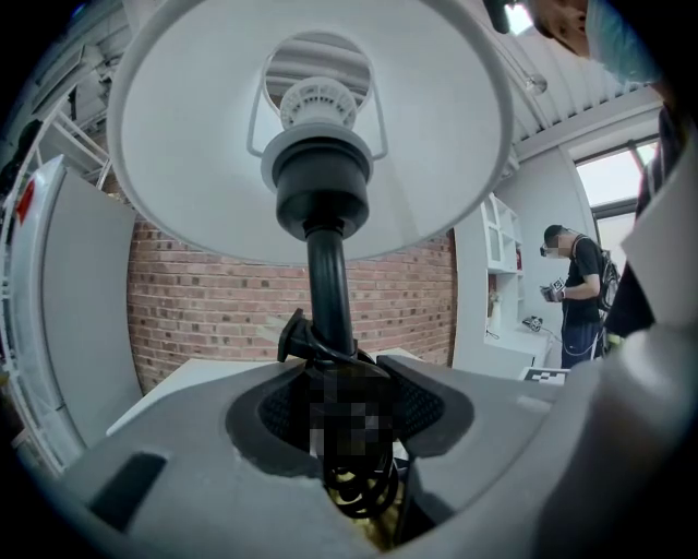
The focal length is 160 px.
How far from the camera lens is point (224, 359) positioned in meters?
0.670

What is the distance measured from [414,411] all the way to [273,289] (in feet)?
2.708

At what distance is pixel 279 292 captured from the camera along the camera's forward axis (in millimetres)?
789

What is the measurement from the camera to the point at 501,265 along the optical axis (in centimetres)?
100.7

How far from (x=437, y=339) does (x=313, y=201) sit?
4.523 ft

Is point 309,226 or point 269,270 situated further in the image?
point 269,270

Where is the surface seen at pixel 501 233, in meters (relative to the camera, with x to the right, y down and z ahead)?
(1.223, -0.365, 1.034)

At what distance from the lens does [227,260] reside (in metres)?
0.703

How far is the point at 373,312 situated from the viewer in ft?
3.159

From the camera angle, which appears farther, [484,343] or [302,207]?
[484,343]

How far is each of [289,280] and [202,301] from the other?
18.29 inches

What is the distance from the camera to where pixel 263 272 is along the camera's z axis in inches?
30.11

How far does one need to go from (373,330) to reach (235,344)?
765 millimetres

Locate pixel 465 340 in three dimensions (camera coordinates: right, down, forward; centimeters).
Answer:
(87.4, 47.2, 106.0)

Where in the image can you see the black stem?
(327,285)

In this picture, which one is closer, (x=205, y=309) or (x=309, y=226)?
(x=309, y=226)

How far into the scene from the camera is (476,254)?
100.7 cm

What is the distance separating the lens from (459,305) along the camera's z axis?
1.134 metres
